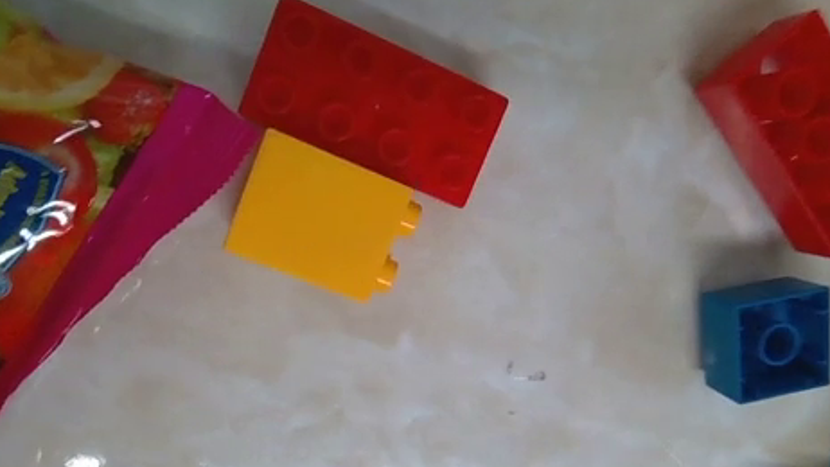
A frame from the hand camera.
the yellow brick at [322, 216] width (real): 4cm.
the yellow brick at [322, 216] z-depth: 17cm.
viewer distance to the red brick at [376, 97]: 18cm.
